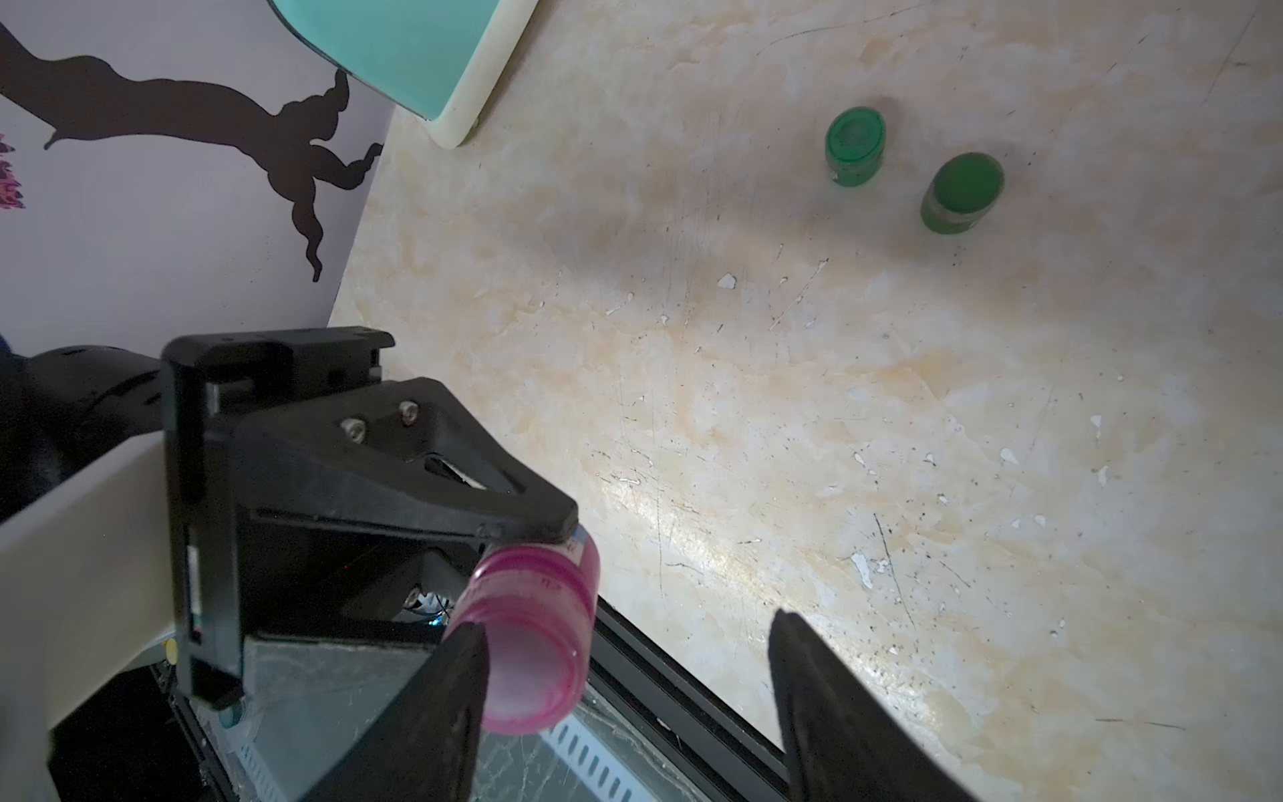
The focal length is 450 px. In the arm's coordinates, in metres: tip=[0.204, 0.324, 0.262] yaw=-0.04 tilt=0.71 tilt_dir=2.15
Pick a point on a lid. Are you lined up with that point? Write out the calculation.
Lid: pixel (535, 646)
Where the gripper would land if lowered vertically: (784, 496)
Error right in the picture ≈ -0.020 m
Error up in the picture ≈ -0.002 m
Picture right, in the arm's axes = (cos(yaw), sin(yaw)) = (cos(-0.04), sin(-0.04)) = (0.999, -0.040)
Picture up, in the arm's axes = (-sin(yaw), cos(yaw)) = (0.040, 0.999)
Move = error right × picture right + error up × picture up = -0.020 × (0.999, -0.040) + (-0.002) × (0.040, 0.999) = (-0.020, -0.001) m
Target = tip + move = (0.204, 0.324) + (-0.020, -0.001) = (0.184, 0.323) m
Distance to move = √((-0.020)² + (-0.001)²) = 0.02002 m
Lined up (within 0.02 m)? 0.02002 ≥ 0.02, so no
